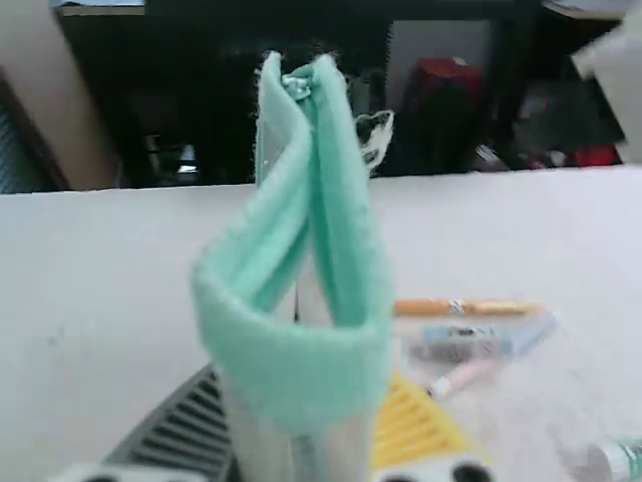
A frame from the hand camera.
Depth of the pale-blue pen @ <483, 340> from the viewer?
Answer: 297 mm
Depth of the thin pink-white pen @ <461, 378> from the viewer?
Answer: 294 mm
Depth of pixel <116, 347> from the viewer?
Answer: 317 mm
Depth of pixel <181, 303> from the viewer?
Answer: 353 mm
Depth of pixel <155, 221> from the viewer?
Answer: 439 mm
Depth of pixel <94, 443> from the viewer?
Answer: 261 mm
